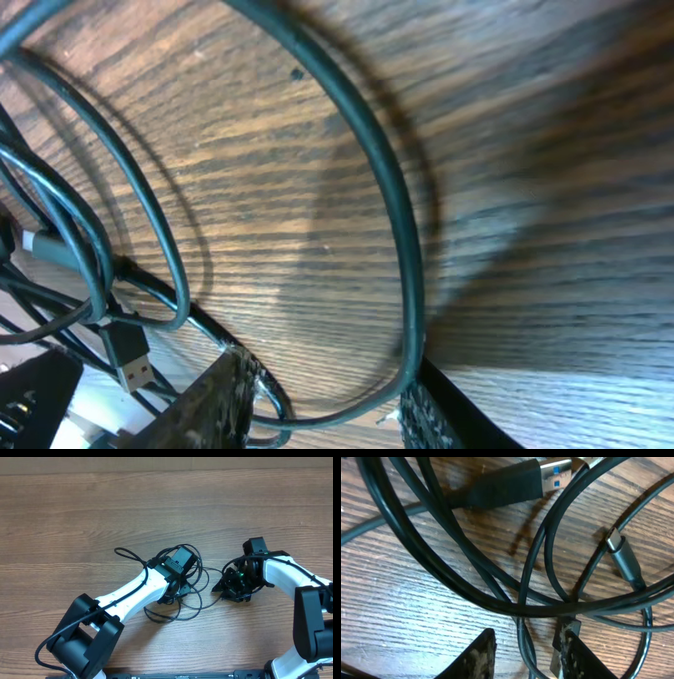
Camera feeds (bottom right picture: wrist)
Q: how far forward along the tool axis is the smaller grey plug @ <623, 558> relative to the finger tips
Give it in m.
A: approx. 0.024 m
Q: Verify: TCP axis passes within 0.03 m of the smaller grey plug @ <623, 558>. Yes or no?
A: no
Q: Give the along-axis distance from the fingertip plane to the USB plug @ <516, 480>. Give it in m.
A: approx. 0.019 m
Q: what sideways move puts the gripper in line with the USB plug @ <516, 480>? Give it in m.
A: 0.005 m to the left
